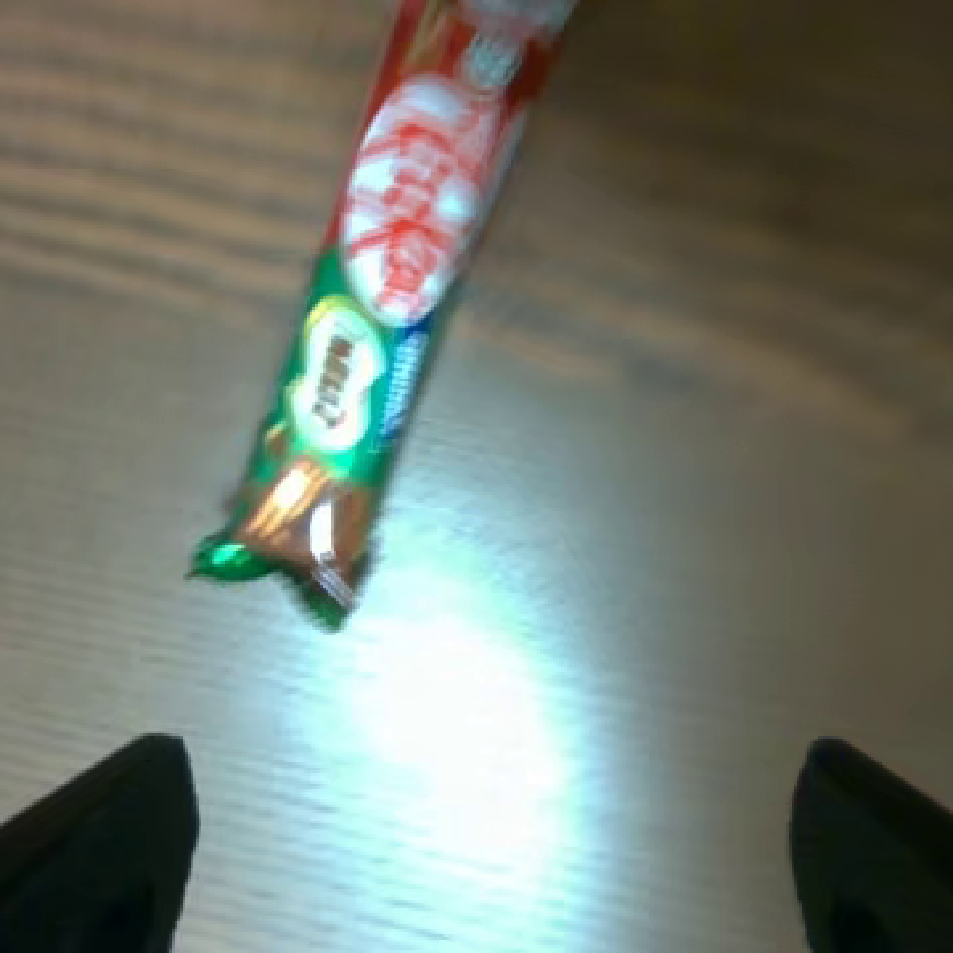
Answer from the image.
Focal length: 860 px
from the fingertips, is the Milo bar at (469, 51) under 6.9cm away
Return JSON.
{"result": false}
